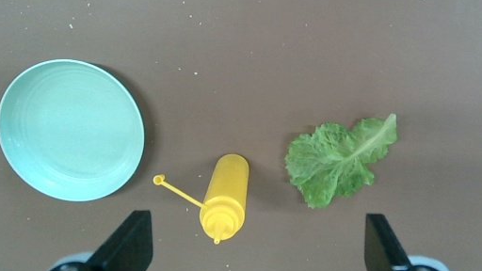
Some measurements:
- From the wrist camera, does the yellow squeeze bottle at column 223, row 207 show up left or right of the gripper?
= left
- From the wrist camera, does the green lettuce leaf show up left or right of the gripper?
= right
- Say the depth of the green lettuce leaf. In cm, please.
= 50.0
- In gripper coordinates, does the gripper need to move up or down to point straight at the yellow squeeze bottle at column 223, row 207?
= down
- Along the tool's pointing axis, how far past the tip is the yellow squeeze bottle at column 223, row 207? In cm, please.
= 20.2
